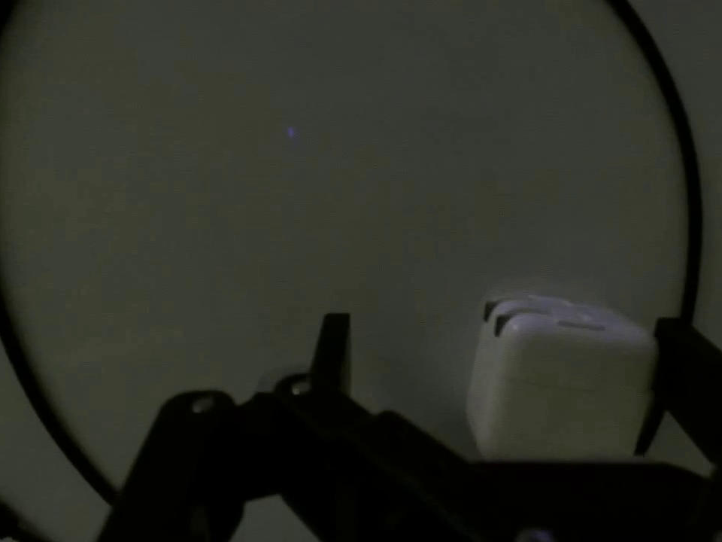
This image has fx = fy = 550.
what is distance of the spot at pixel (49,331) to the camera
approx. 18.0 centimeters

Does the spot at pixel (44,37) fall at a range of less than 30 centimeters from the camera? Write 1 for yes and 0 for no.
1

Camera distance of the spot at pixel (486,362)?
approx. 17.0 centimeters

